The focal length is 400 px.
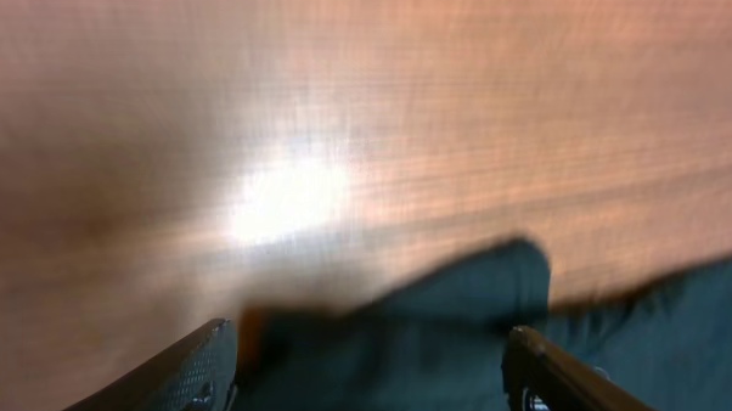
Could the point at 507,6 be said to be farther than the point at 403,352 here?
Yes

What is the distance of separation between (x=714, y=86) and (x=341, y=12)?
25.8 cm

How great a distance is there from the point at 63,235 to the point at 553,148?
209mm

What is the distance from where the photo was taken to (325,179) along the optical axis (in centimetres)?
15.5

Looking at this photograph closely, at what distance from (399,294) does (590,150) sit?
13.4 cm

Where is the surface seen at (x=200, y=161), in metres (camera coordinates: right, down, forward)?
(-0.058, -0.016, 0.139)

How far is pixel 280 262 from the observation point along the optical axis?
149 mm

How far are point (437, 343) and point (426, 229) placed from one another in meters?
0.051

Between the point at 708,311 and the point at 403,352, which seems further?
the point at 708,311

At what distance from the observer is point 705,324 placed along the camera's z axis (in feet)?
0.819

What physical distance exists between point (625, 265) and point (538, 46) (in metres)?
0.133

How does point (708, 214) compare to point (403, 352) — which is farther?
point (708, 214)

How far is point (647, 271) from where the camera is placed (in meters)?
0.230

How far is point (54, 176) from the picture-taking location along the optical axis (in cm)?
12.3

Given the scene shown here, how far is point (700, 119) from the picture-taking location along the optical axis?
24.7cm

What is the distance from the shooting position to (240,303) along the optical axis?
144mm

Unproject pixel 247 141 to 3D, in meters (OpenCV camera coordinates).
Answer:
(-0.043, -0.023, 0.144)

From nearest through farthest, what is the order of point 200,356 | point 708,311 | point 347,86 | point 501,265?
point 200,356, point 347,86, point 501,265, point 708,311

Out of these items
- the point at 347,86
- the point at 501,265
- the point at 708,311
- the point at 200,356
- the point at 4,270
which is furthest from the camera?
the point at 708,311

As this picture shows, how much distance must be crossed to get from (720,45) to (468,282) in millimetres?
247

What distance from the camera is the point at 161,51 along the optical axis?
133 mm

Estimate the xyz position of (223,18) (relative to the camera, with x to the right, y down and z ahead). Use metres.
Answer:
(-0.051, -0.067, 0.140)

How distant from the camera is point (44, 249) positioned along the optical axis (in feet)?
0.402
